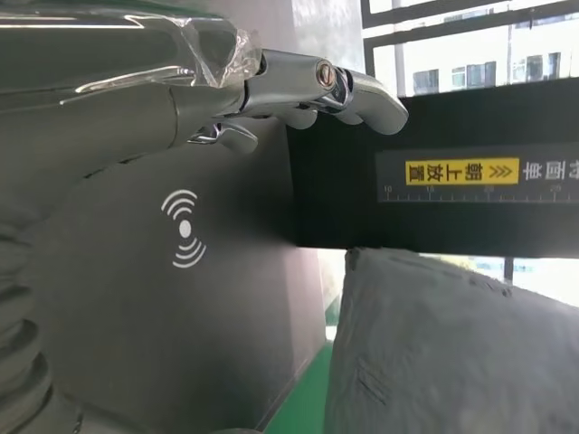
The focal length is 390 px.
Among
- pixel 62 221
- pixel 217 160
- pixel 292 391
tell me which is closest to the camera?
pixel 62 221

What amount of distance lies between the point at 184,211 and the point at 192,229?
0.015 meters

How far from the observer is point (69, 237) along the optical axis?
0.670 ft

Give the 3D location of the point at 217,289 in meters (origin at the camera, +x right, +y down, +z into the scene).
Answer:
(-0.057, 0.058, 0.310)

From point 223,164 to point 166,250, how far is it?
89 millimetres

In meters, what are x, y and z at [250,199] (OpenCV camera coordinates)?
(-0.035, -0.016, 0.349)

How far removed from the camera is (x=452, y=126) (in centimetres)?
32.9

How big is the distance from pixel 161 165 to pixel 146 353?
12.1cm

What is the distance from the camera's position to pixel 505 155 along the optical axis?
316 millimetres

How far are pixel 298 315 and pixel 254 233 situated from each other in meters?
0.132

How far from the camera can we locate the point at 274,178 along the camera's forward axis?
384 mm

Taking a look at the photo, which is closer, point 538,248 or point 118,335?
point 118,335

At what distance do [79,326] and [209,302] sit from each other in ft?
0.345

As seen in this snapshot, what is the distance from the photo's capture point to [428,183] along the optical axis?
0.351 meters

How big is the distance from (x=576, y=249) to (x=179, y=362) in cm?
32.4

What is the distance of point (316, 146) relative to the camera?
15.46 inches

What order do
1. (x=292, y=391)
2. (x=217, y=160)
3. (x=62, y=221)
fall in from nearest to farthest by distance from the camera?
(x=62, y=221) → (x=217, y=160) → (x=292, y=391)

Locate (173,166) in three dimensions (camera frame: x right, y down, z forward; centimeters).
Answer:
(-7.9, -3.4, 26.8)

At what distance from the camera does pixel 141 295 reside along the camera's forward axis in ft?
0.805

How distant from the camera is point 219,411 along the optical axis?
31.1 cm

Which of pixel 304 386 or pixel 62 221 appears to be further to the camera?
pixel 304 386

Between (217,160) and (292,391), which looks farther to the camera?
(292,391)

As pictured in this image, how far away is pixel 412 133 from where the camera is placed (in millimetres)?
346
